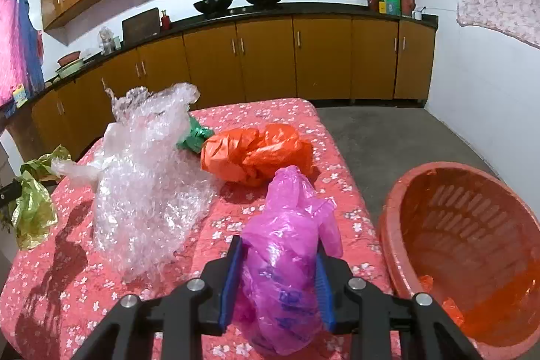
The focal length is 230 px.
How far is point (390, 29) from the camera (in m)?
1.207
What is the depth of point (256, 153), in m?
0.220
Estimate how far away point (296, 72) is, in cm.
145.9
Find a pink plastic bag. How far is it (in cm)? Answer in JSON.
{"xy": [277, 314], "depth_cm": 9.1}
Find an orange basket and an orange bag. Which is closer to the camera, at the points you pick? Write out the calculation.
Orange basket: at (460, 237), depth ≈ 29.4 cm
Orange bag: at (250, 155), depth ≈ 22.0 cm
Compare the depths: 22.0 < 29.4
Closer: orange bag
